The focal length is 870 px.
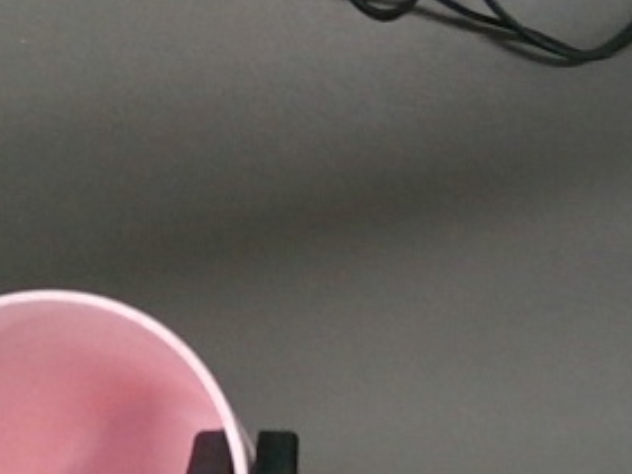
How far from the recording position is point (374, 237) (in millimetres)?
431

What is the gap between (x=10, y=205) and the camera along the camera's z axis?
0.411m

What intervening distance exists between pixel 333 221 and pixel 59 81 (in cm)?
14.9

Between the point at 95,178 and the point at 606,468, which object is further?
the point at 606,468

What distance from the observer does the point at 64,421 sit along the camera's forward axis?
0.194m

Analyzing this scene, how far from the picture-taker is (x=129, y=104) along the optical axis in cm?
41.8

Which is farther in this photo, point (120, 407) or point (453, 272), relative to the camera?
point (453, 272)

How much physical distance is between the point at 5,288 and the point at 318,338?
151 mm

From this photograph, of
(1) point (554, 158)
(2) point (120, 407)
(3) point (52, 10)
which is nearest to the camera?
(2) point (120, 407)

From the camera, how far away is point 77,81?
41.5 centimetres

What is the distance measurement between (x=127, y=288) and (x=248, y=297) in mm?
58

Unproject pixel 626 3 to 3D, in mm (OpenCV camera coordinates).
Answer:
(160, -121, 447)

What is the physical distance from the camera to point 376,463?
0.431m

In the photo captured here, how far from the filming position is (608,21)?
0.446 meters

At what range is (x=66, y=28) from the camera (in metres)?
0.414

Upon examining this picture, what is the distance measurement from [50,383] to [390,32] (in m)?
0.298

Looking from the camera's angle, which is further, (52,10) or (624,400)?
(624,400)

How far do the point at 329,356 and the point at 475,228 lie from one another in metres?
0.096

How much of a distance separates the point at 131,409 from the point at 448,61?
285 mm

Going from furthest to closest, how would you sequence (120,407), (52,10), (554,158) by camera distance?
(554,158)
(52,10)
(120,407)

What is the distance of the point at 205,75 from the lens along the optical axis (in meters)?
0.422

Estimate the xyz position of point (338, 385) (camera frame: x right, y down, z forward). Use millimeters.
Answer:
(10, 72, 428)

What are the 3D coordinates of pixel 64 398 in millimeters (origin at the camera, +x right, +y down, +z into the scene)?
(-55, 35, 189)
